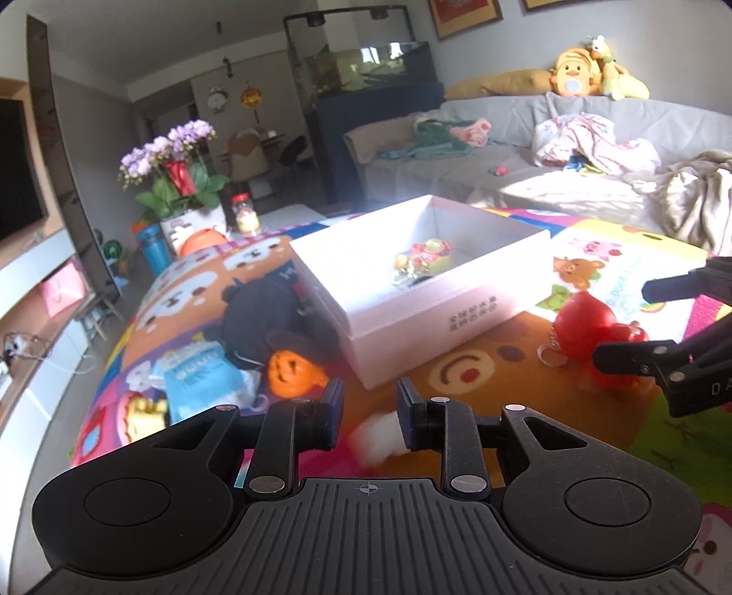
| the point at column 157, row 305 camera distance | 463 mm. |
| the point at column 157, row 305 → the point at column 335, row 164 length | 1917 mm. |
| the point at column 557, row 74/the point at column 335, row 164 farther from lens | The point at column 335, row 164. |
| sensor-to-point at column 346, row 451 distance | 210 mm. |
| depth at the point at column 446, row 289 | 243 mm. |
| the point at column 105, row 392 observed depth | 325 mm. |
